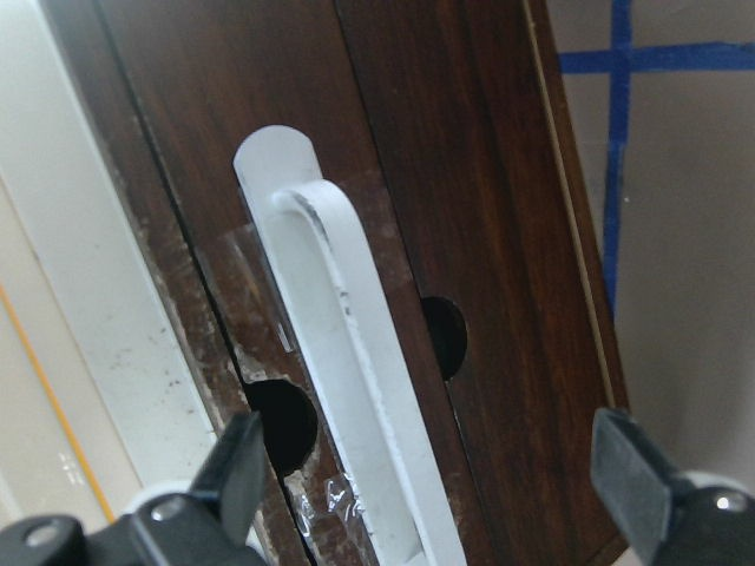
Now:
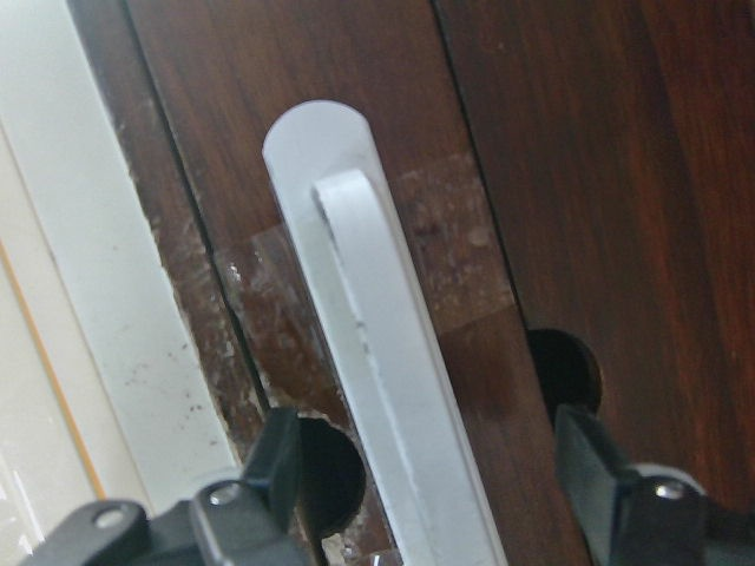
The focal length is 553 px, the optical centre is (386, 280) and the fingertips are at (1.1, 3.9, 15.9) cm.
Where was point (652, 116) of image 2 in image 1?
[488, 145]
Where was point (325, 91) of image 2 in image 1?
[276, 117]
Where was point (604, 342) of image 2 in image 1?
[467, 303]
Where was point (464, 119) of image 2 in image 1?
[374, 144]
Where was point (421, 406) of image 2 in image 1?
[387, 349]
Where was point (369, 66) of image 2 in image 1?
[308, 100]
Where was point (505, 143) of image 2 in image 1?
[401, 162]
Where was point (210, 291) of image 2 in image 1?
[193, 280]
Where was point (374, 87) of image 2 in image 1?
[312, 116]
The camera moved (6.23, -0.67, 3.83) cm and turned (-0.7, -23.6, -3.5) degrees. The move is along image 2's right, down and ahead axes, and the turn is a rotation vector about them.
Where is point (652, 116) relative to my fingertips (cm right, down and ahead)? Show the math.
Match in image 1: (488, 145)
Lens distortion: small
Without the rotation = (488, 145) rotated by (0.7, 23.6, 3.5) degrees = (771, 127)
Disparity in x = 771 - 652 = 119 px
Pixels from centre = 771 - 386 = 385 px
Depth = (focal length · move right - pixels from centre · move ahead) / disparity = (553 · 6.23 - 385 · 3.83) / 119 = (3445.19 - 1474.55) / 119 = 1970.64 / 119 = 16.6 cm
Right of the camera = (x - centre x) · depth / focal length = (652 - 386) · 16.6 / 553 = 8.0 cm
Down from the camera = (y - centre y) · depth / focal length = (116 - 280) · 16.6 / 553 = -4.9 cm
Offset = (right, down, depth) - fingertips = (8.0, -4.9, 16.6) - (1.1, 3.9, 15.9) = (6.9, -8.8, 0.7) cm
If I closed now, would that point be between the fingertips? no
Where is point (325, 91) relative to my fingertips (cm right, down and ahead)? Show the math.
Match in image 1: (276, 117)
Lens distortion: small
Without the rotation = (276, 117) rotated by (0.7, 23.6, 3.5) degrees = (518, 109)
Disparity in x = 518 - 325 = 193 px
Pixels from centre = 518 - 386 = 132 px
Depth = (focal length · move right - pixels from centre · move ahead) / disparity = (553 · 6.23 - 132 · 3.83) / 193 = (3445.19 - 505.56) / 193 = 2939.63 / 193 = 15.2 cm
Right of the camera = (x - centre x) · depth / focal length = (325 - 386) · 15.2 / 553 = -1.7 cm
Down from the camera = (y - centre y) · depth / focal length = (91 - 280) · 15.2 / 553 = -5.2 cm
Offset = (right, down, depth) - fingertips = (-1.7, -5.2, 15.2) - (1.1, 3.9, 15.9) = (-2.8, -9.1, -0.7) cm
If I closed now, would that point be between the fingertips? no
